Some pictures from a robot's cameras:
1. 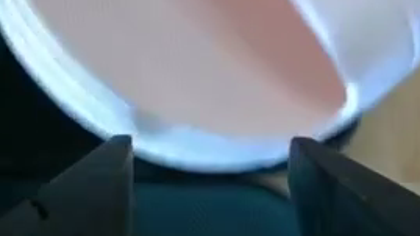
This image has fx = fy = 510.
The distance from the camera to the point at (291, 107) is 136 mm.
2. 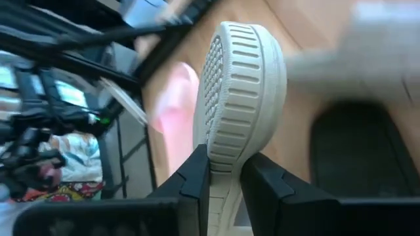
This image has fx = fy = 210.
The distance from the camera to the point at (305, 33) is 290 mm.
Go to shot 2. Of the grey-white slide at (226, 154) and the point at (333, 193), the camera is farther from the point at (333, 193).
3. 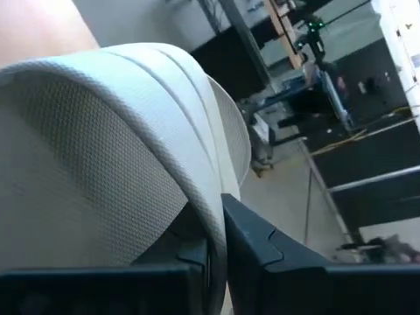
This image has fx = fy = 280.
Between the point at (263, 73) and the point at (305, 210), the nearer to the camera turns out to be the point at (263, 73).
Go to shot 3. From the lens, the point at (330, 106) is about 3194 mm away.
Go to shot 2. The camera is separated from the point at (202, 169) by 76 mm.
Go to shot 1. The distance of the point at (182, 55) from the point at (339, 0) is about 41 mm.
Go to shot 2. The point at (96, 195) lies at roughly 2018 mm from the camera.
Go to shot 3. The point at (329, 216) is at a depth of 5049 mm.
